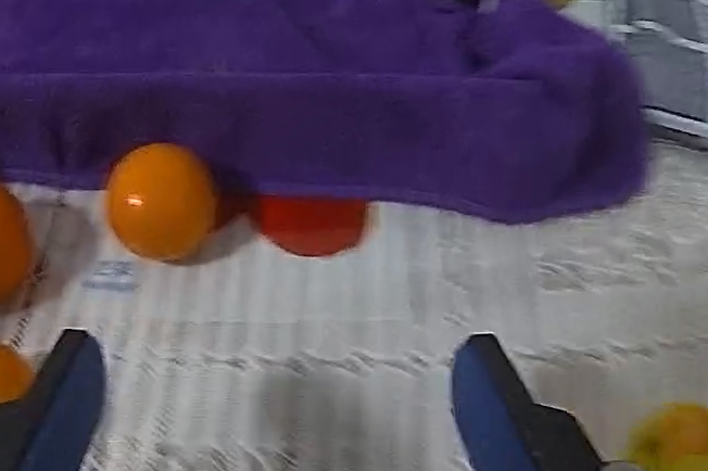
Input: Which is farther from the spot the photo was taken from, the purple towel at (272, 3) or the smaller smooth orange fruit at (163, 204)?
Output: The purple towel.
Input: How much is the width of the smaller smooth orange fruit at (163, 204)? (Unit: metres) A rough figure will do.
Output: Approximately 0.03 metres.
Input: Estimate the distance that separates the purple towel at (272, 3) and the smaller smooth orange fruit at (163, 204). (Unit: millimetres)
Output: Approximately 110 millimetres.
